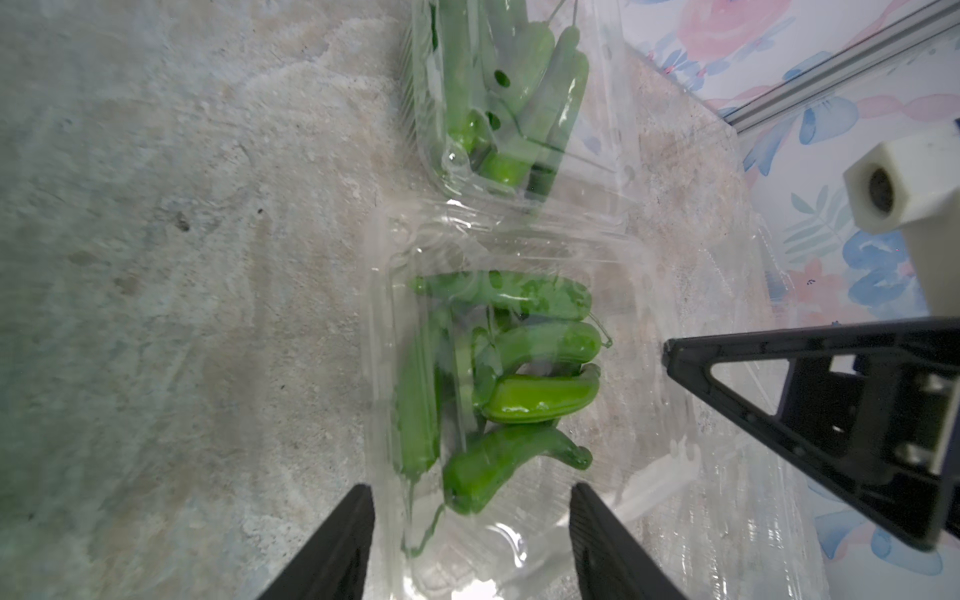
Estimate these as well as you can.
Input: In the camera view, which horizontal direction from the container @ (x=501, y=76) is the gripper in?
Output: left
Input: To end up at the container @ (x=501, y=76), should the black bracket @ (x=865, y=428) be nudged left or right?
Output: left
Input: Toward the container @ (x=501, y=76), does the black bracket @ (x=865, y=428) need to move up or down in the image?
Output: up
Input: fingertips short of the black bracket @ (x=865, y=428) after moving the gripper 1 centimeter forward?
Output: yes
